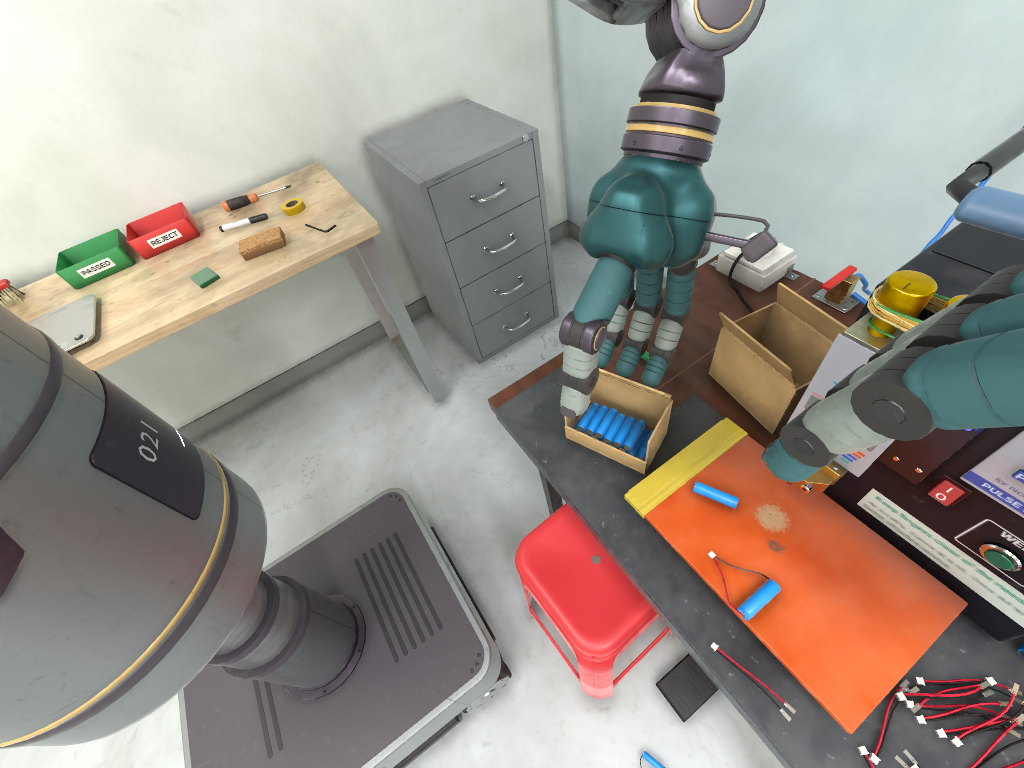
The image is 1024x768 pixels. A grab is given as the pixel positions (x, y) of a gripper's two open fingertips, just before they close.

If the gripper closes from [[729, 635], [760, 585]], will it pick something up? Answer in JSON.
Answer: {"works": false, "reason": "finger_hits_object"}

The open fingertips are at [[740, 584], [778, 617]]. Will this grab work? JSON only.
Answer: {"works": true}

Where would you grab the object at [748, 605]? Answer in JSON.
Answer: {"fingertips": [[742, 584], [774, 617]]}

